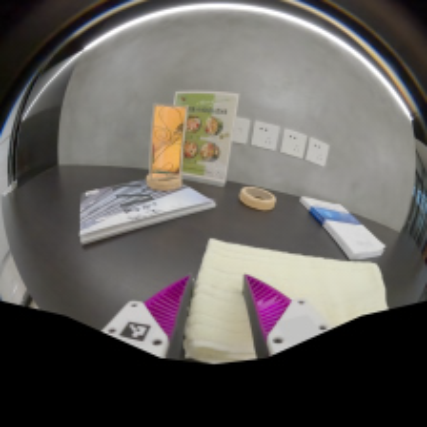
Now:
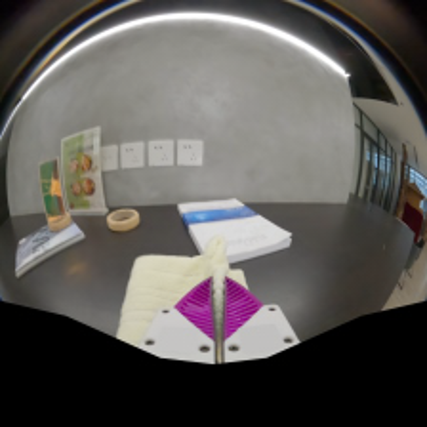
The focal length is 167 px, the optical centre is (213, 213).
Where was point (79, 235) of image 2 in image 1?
[208, 203]
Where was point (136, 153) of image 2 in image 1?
[270, 135]
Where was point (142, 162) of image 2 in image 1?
[274, 146]
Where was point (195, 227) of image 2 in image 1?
[332, 224]
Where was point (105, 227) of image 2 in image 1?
[237, 201]
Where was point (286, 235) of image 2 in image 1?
[381, 246]
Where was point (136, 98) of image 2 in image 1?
[274, 81]
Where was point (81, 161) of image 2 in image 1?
[205, 121]
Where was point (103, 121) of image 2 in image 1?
[235, 90]
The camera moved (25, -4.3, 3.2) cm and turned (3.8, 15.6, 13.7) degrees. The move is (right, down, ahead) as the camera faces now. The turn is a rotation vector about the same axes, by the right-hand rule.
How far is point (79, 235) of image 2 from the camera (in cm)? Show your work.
Match in image 1: (208, 203)
Lens distortion: too large to triangulate
Depth by eye ≈ 33.8 cm
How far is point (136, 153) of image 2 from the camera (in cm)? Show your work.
Match in image 1: (270, 135)
Lens distortion: too large to triangulate
Depth by eye ≈ 50.2 cm
